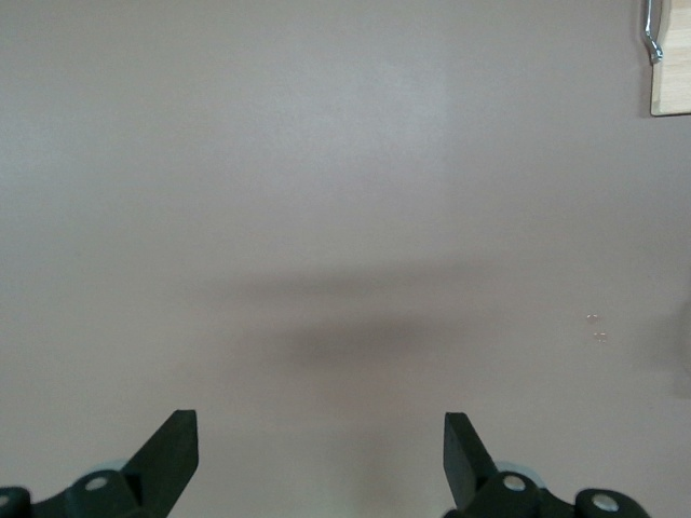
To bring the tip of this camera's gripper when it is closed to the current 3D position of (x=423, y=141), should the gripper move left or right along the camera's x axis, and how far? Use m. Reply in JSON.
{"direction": "right", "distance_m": 0.104}

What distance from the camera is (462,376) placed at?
1.911ft

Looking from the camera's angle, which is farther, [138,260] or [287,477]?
[287,477]

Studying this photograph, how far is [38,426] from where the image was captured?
616mm

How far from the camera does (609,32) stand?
0.495 m

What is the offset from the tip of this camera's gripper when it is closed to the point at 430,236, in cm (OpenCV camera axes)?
(11.6, -9.7, 38.3)

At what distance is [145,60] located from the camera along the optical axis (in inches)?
20.23

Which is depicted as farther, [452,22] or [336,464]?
[336,464]

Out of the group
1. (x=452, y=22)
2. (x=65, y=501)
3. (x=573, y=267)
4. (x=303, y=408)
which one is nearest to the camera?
(x=65, y=501)

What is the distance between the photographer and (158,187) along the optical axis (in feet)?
1.784

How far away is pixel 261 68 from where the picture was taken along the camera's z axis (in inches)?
20.17

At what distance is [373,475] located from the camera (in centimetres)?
61.6

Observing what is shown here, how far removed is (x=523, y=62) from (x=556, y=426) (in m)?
0.494

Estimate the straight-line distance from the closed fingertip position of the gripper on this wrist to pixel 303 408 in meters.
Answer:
0.461

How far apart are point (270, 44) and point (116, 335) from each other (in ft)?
1.449

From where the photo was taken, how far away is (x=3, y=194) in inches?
21.68

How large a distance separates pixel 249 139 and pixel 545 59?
37.6cm

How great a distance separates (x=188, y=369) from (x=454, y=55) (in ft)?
1.785

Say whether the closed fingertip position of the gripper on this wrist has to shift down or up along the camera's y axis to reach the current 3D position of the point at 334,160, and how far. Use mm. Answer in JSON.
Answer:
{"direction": "up", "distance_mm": 194}

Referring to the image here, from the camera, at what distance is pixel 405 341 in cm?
57.5

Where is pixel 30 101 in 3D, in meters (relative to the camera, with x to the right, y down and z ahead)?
(-0.404, -0.206, 0.527)

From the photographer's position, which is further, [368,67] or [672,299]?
[672,299]

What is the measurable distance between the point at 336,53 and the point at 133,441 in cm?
61.4

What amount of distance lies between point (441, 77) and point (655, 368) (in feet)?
1.610

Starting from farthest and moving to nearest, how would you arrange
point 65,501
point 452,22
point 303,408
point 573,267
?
point 303,408 → point 573,267 → point 452,22 → point 65,501

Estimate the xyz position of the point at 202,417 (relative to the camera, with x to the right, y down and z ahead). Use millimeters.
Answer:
(-213, 223, 605)

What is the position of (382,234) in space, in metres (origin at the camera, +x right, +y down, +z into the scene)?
(0.044, -0.038, 0.548)
